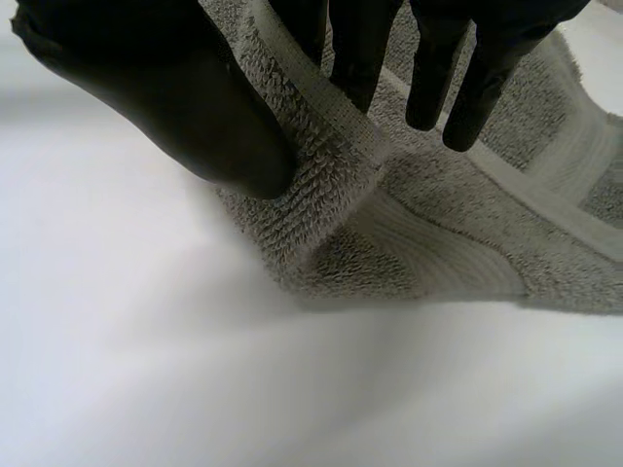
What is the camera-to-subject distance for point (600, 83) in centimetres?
43.3
